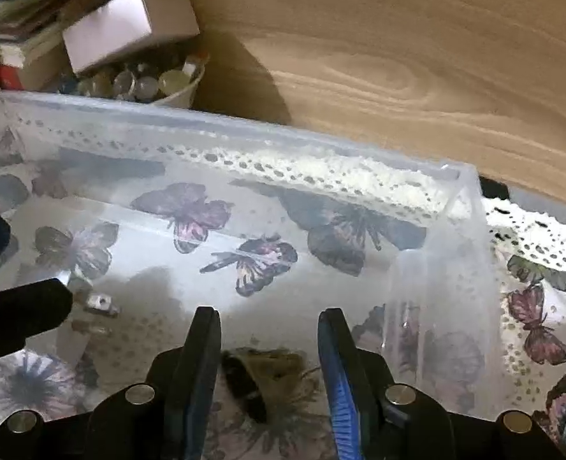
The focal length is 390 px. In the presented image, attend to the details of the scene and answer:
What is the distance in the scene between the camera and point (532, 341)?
182mm

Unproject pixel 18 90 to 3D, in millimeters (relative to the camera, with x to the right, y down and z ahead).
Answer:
(-187, -100, 221)

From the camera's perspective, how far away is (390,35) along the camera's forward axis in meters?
0.243

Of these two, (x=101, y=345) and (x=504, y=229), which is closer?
(x=101, y=345)

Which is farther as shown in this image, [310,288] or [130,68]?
[130,68]

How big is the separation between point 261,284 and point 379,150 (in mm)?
89

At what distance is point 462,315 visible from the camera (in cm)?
13.2

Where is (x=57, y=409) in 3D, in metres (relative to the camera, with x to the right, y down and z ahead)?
(-0.101, 0.082, 0.143)

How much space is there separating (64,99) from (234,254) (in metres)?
0.123

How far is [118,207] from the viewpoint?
0.225 m

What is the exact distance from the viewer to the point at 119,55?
229 mm

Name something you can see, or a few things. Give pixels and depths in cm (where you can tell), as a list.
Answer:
- white carton (130, 23): 20.8 cm
- small metal block (101, 304): 18.2 cm
- clear plastic box (468, 199)

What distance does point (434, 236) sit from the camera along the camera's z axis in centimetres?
18.1

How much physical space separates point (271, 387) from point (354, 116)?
217mm

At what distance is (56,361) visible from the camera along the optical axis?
15.8 centimetres

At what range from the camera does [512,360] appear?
174 mm

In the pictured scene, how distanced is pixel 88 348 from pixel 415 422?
0.154 meters

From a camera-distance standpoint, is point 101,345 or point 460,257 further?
point 101,345
